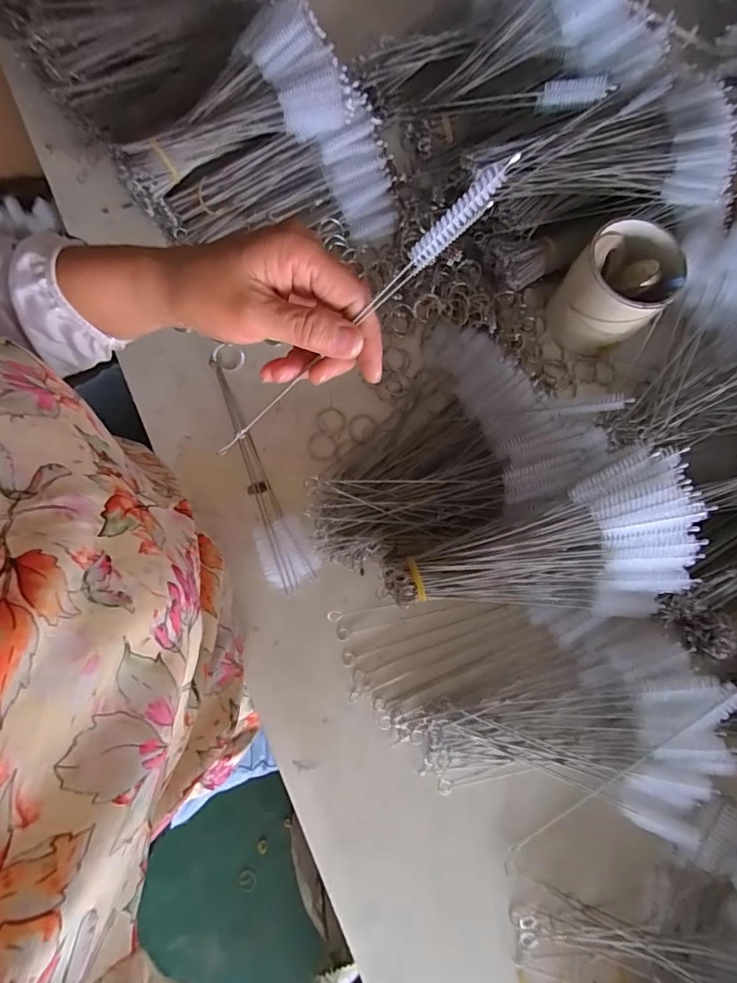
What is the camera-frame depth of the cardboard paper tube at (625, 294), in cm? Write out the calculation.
Edges: (663, 228), (567, 350)
True size parallel to the image plane ≈ 13.5 cm
Size in the image = √((663 - 567)² + (350 - 228)²) = 155 px
Focal length ≈ 470 px
Distance = focal length × true size / size in the image = 470 × 13.5 / 155 = 40.9 cm
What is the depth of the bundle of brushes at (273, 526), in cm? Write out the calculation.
Edges: (213, 351), (299, 586)
True size parallel to the image plane ≈ 20.1 cm
Size in the image = √((299 - 213)² + (586 - 351)²) = 250 px
Distance = focal length × true size / size in the image = 470 × 20.1 / 250 = 37.8 cm
